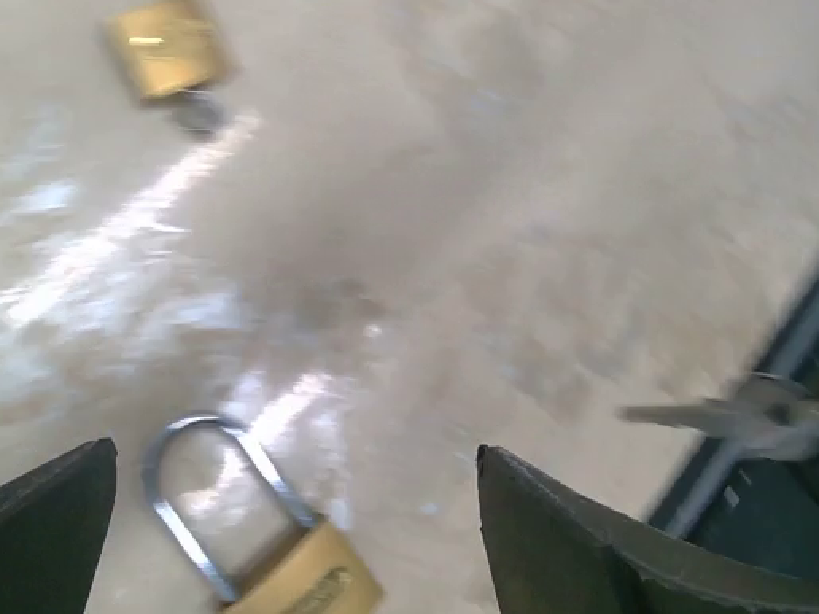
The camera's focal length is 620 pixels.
Operator: If only the right half of the picture were kept, would the brass padlock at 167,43 be cropped out?
Robot: yes
Operator: For someone standing in front of the camera and facing it, is the brass padlock to their left or right?
Robot: right
Operator: From the camera's view, to catch the key at 772,417 before it topples sideways into the steel shackle, put the support on its left or right side?
Robot: left
Operator: If this photo were flipped vertically, which side of the steel shackle would the key at 772,417 appear on, left or right?
Robot: right
Operator: If the camera's view of one object were obstructed by the other after lining them up, which would be doing the obstructing, the key at 772,417 or the steel shackle?
Robot: the key
